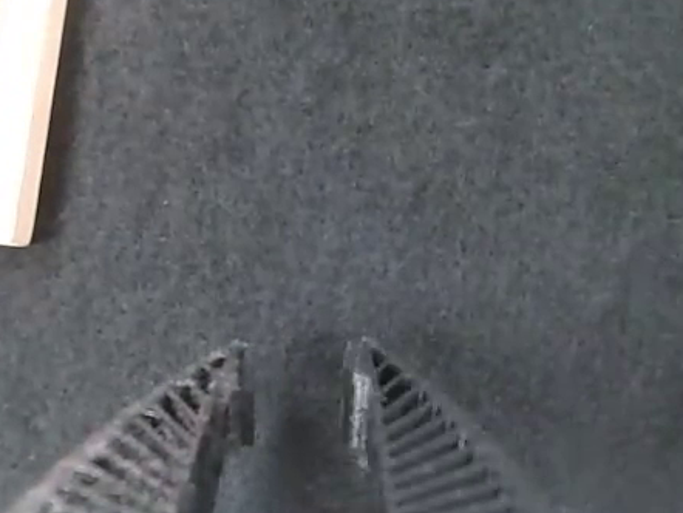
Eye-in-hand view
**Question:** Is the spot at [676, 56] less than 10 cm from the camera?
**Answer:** No

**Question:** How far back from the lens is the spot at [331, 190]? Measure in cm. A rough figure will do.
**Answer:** 14 cm

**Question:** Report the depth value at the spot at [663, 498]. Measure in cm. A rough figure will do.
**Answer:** 13 cm

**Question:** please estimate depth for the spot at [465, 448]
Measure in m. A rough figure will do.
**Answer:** 0.11 m

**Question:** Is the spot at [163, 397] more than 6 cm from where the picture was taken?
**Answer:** Yes

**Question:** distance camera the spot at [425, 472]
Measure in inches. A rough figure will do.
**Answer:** 4 in

